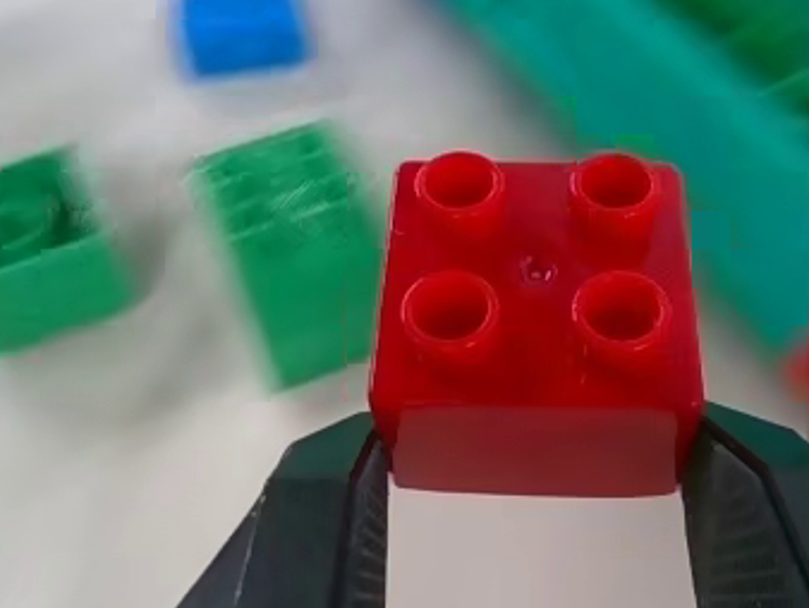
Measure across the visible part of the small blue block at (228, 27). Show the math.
Actual size ≈ 3.1 cm
Edges: (178, 35), (299, 18)
Size in pixels = √((299 - 178)² + (35 - 18)²) = 122 px
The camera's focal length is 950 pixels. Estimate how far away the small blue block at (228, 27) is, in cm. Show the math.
Depth = focal length · actual size / size in pixels = 950 · 3.1 / 122 = 24.1 cm
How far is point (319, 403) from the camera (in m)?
0.185
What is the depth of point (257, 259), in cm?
18.0
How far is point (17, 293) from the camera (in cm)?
17.8
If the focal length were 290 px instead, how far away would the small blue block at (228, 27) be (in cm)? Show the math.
Depth = focal length · actual size / size in pixels = 290 · 3.1 / 122 = 7.4 cm
